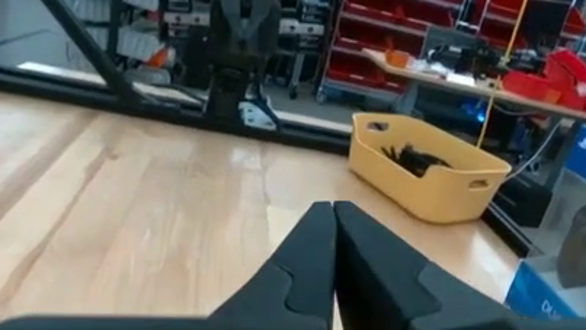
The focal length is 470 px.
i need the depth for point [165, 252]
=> 0.393 m
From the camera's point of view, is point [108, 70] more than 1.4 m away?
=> no
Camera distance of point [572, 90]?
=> 2.598 m
